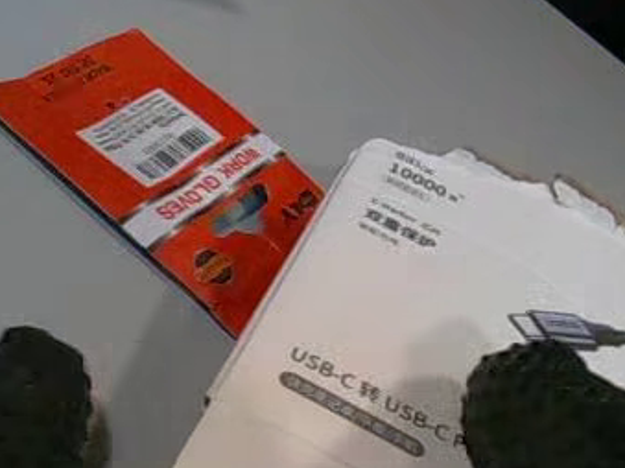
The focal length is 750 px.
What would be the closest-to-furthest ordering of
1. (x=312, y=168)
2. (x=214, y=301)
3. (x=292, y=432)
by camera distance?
(x=292, y=432) → (x=214, y=301) → (x=312, y=168)

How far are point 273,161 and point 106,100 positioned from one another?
41mm

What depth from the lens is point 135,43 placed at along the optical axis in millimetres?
174

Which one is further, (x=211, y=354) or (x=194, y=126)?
(x=194, y=126)

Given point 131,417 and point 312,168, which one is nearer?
point 131,417

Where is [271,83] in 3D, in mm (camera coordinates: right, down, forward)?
(-11, -39, 199)

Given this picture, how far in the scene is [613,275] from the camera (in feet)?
0.497

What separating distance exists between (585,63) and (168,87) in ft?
0.969

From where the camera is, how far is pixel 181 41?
187 mm

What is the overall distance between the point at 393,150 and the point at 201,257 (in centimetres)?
4.5

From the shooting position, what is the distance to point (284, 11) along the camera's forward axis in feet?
0.767

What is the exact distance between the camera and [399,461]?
0.104m

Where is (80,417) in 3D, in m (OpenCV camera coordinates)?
(-0.028, 0.022, 0.085)

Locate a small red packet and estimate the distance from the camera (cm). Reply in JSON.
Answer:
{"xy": [168, 164], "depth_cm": 15.1}

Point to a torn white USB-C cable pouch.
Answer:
(452, 426)

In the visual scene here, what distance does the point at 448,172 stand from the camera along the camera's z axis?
156mm

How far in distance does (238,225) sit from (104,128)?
3.3 centimetres

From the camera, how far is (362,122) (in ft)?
0.700

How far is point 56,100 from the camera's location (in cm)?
14.4
